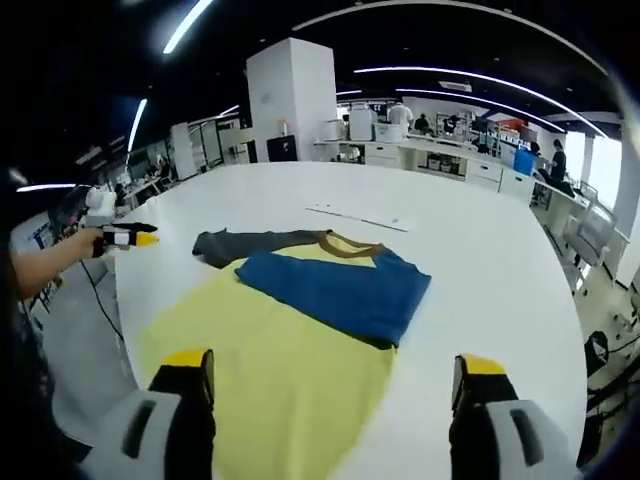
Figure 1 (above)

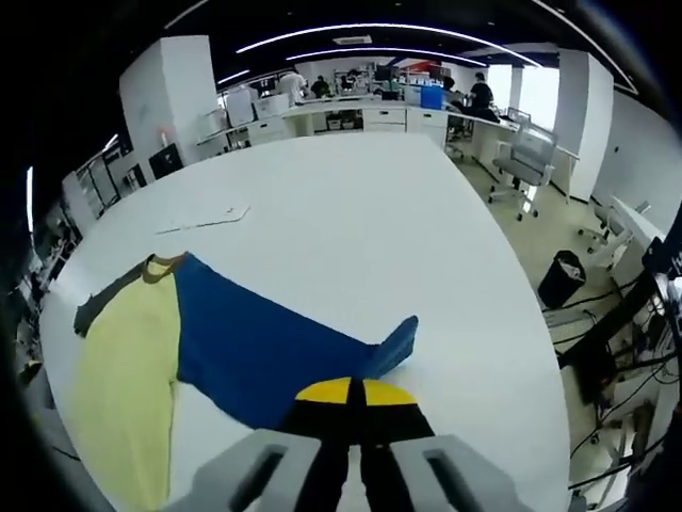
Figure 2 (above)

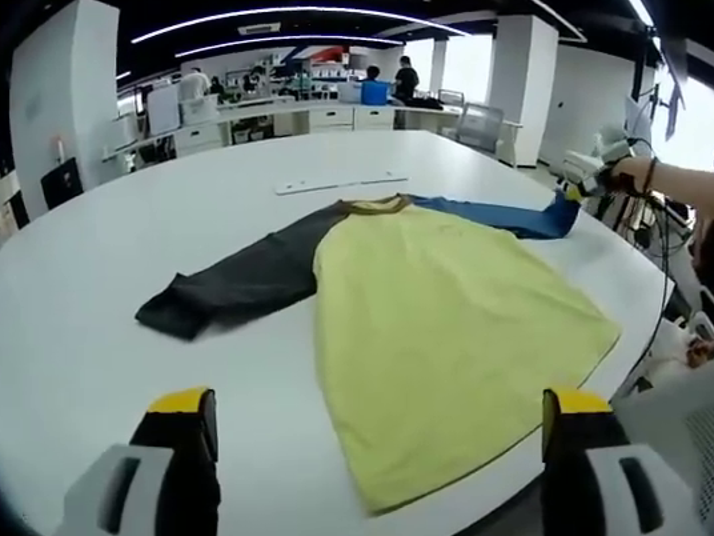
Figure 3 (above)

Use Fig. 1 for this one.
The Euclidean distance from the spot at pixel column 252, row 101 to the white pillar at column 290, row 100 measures 826 millimeters.
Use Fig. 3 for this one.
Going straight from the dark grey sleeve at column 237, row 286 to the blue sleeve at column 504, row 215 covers 477 millimeters.
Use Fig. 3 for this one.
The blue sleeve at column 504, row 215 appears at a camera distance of 488 millimeters.
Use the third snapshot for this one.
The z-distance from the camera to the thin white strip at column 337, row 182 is 586 millimeters.
